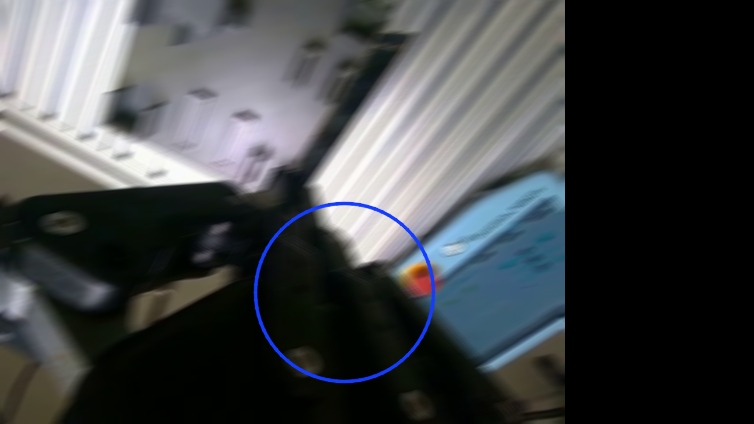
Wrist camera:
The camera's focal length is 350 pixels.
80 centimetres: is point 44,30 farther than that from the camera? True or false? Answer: false
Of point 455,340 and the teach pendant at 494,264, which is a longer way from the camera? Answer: teach pendant at 494,264
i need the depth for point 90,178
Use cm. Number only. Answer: 39.0
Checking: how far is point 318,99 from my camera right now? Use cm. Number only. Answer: 34.3
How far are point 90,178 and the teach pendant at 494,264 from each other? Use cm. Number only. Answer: 47.1
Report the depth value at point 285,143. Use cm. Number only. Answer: 36.1
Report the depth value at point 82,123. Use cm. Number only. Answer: 36.0
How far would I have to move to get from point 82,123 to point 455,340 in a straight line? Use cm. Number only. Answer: 38.9
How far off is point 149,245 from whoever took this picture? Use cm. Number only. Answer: 7.7
